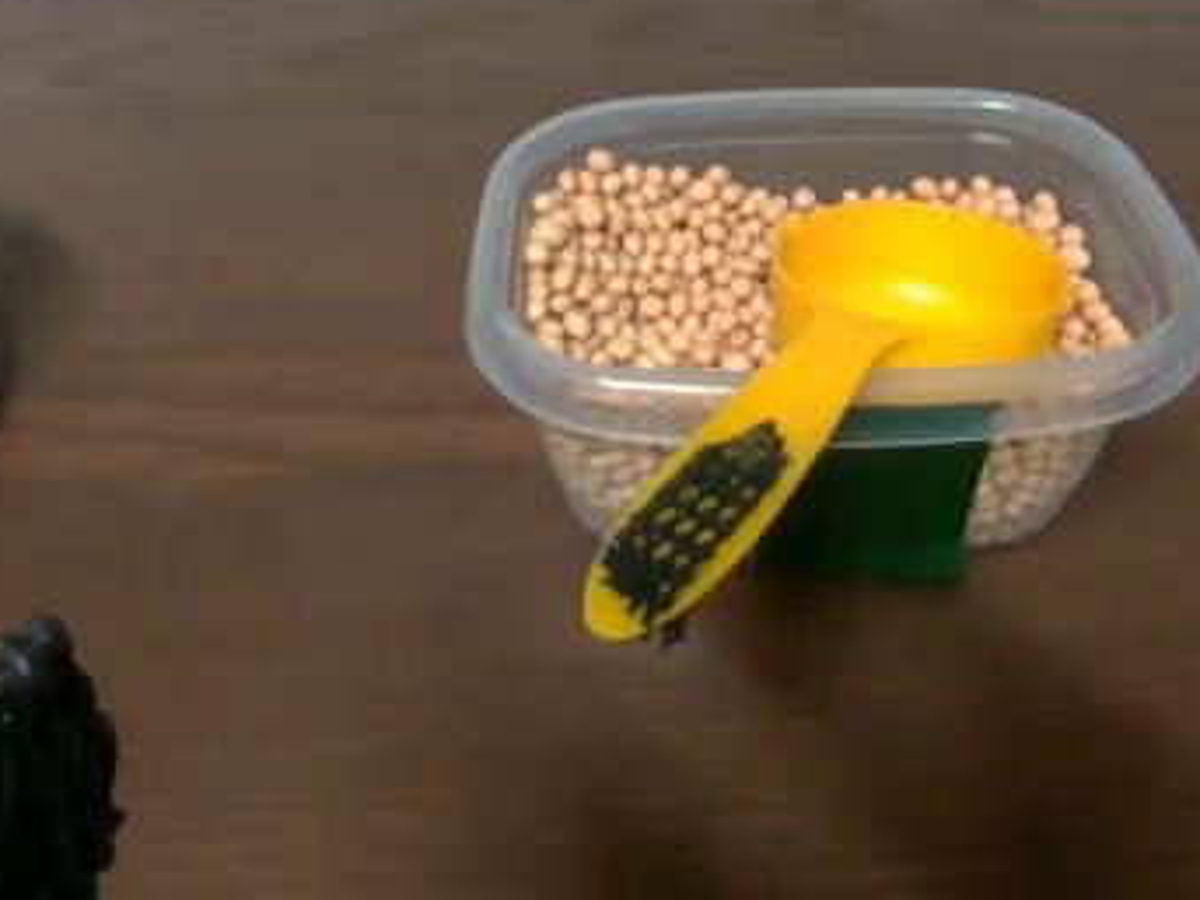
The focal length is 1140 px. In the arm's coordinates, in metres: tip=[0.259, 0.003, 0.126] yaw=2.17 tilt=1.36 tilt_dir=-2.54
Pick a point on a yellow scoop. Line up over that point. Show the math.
Yellow scoop: at (809, 383)
Where the gripper would land: below the image
Offset right in the image ≈ 0.029 m
Offset up in the image ≈ 0.105 m
Image right, in the arm's axes = (cos(yaw), sin(yaw)) = (cos(2.17), sin(2.17)) = (-0.564, 0.826)
Image up, in the arm's axes = (-sin(yaw), cos(yaw)) = (-0.826, -0.564)
Move = offset right × image right + offset up × image up = 0.029 × (-0.564, 0.826) + 0.105 × (-0.826, -0.564) = (-0.103, -0.035) m
New position = tip + move = (0.259, 0.003) + (-0.103, -0.035) = (0.156, -0.032) m
Distance to move = √((-0.103)² + (-0.035)²) = 0.109 m
Lined up already (within 0.02 m)? 0.109 ≥ 0.02, so no
